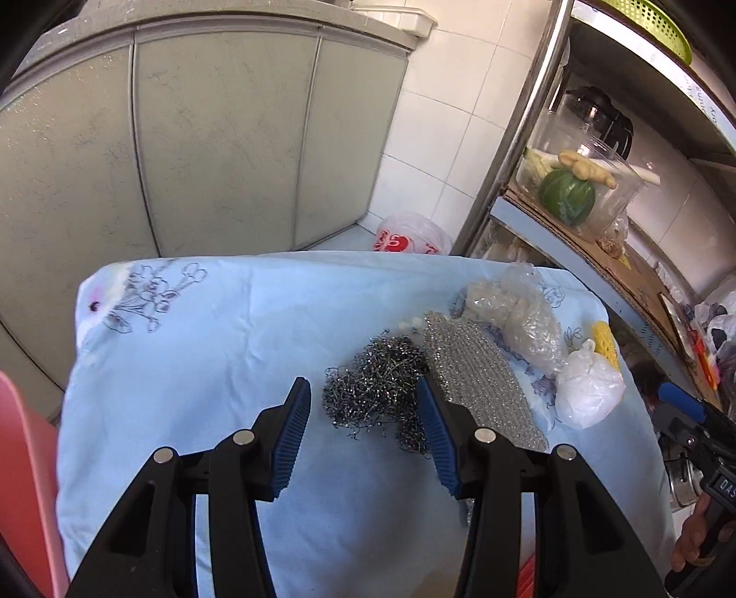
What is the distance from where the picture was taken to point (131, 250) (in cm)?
40.0

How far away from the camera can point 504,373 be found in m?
0.162

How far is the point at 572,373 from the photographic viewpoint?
172mm

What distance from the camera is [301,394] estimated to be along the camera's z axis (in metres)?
0.106

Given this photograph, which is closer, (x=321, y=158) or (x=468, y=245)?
(x=468, y=245)

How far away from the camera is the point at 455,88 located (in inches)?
23.75

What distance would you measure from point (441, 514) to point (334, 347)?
0.121 m

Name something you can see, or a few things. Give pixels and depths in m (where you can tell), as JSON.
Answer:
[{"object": "pink bin", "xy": [23, 483]}, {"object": "light blue cloth", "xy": [221, 350], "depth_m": 0.155}, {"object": "steel wool ball", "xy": [373, 391], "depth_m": 0.128}, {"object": "plastic bag", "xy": [410, 235], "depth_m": 0.805}]

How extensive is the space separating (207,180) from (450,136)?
68.1 centimetres

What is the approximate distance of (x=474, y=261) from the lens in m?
0.257

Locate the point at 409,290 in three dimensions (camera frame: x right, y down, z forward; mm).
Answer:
(34, -17, 216)

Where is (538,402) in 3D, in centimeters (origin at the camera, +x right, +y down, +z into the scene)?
(13.5, 7.0, 18.4)

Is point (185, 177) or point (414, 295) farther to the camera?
point (185, 177)

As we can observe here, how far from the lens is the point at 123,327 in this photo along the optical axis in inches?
5.46

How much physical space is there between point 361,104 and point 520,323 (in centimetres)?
74.8

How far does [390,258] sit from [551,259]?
31.1cm

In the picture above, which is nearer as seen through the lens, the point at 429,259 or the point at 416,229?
the point at 429,259

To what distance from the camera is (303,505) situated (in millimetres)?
115
